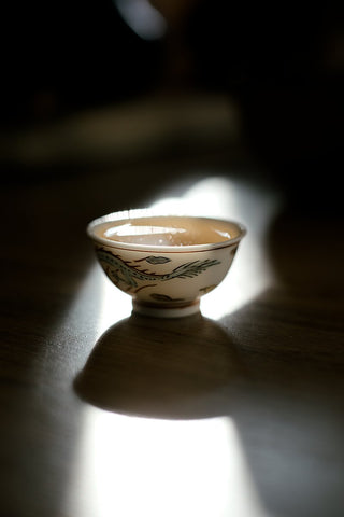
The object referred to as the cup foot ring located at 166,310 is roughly 2.9 cm long.
